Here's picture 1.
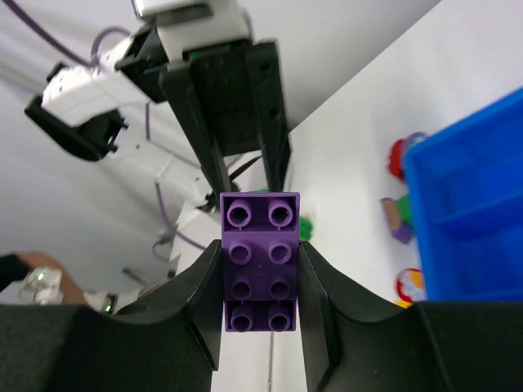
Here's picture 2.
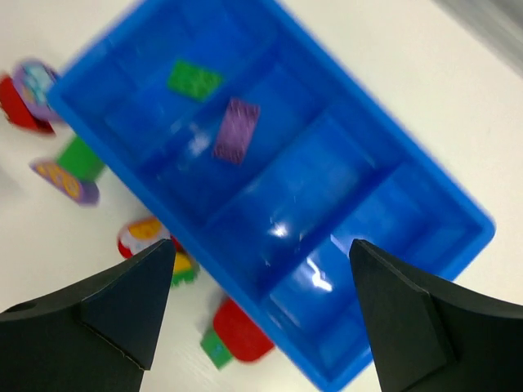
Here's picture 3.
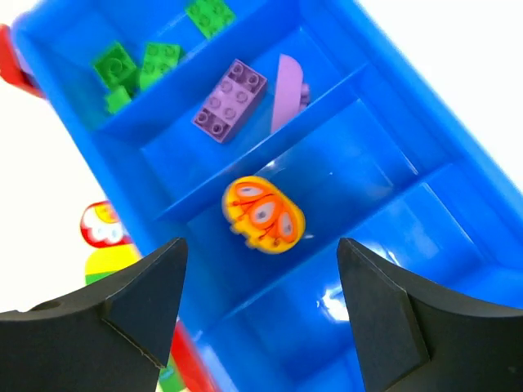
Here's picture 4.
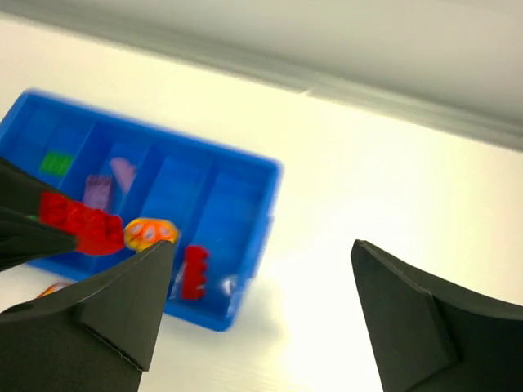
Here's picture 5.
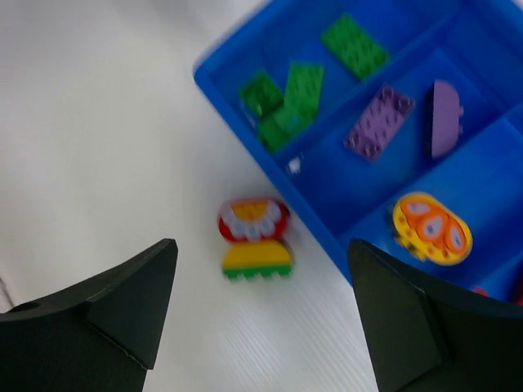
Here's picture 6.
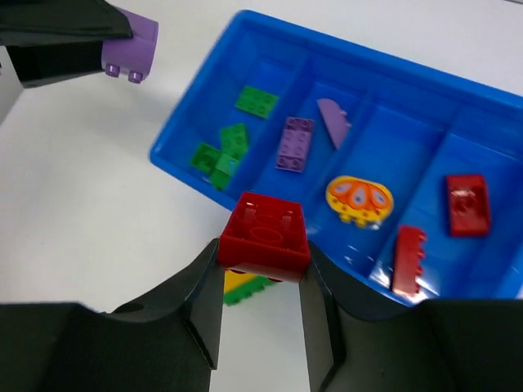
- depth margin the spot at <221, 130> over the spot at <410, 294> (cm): 11
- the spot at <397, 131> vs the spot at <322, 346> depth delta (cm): 27
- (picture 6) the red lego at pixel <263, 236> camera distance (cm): 13
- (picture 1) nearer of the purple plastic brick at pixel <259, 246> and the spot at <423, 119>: purple plastic brick at pixel <259, 246>
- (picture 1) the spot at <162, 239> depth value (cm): 153
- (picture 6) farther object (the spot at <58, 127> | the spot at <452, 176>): spot at <58, 127>
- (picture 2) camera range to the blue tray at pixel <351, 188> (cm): 34
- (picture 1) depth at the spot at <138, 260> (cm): 174
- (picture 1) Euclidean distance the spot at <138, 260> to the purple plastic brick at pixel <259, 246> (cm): 179
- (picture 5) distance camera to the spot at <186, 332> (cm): 32
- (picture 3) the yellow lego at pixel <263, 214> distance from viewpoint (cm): 23
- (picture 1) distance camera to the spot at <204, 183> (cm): 63
